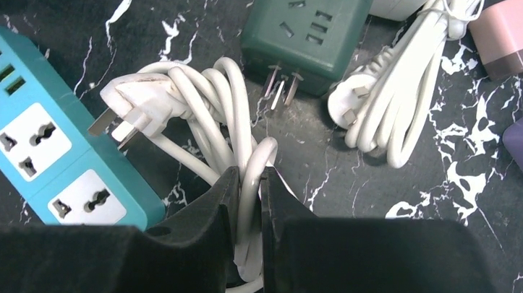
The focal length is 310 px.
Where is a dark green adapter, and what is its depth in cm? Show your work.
Position in the image: (302, 29)
Edges: (252, 8), (354, 50)
Apparent span = √((354 - 252)² + (50 - 8)²) = 110 px
Physical span ≈ 5.5 cm
Distance from the camera = focal length × physical span / apparent span = 310 × 5.5 / 110 = 15.5 cm
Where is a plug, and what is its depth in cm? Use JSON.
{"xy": [519, 31], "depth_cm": 18.6}
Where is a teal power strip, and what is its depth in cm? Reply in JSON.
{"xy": [25, 117], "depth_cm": 17.8}
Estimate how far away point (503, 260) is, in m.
0.209
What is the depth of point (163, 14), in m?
0.210
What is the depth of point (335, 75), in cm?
15.6
